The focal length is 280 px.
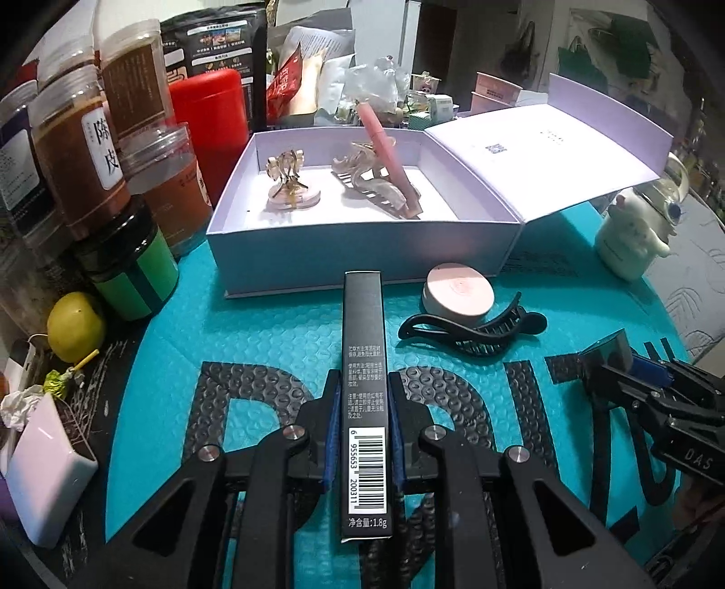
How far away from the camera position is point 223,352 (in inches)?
6.33

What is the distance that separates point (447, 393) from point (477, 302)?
64 mm

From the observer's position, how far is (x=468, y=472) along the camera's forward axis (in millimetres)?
60

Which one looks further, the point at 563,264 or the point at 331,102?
the point at 331,102

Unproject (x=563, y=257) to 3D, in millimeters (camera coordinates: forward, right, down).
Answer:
(258, 238, -57)

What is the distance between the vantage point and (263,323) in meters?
0.18

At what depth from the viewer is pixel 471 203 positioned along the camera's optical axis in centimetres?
24.1

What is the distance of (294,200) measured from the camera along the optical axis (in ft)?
0.83

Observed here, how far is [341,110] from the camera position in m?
0.36

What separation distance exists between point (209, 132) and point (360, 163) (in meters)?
0.16

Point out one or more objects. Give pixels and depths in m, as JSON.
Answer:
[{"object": "open lilac box", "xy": [362, 253], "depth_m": 0.178}, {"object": "pink tube", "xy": [389, 163], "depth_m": 0.242}, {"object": "long black cosmetic carton", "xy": [364, 399], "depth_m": 0.100}, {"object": "round pink compact", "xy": [458, 295], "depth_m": 0.176}, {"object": "red tin", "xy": [209, 113], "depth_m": 0.191}, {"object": "black hair clip", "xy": [471, 333], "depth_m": 0.158}]

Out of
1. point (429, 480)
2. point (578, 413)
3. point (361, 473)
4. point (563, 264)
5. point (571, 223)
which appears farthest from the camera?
point (571, 223)

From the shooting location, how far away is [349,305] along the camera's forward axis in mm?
125

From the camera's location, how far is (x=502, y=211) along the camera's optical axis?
0.20m

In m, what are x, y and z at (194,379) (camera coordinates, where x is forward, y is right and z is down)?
(0.146, -0.103, 0.045)

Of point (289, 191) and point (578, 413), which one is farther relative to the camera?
point (289, 191)

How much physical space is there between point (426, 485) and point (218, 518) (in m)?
0.06

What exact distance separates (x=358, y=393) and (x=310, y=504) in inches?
2.71
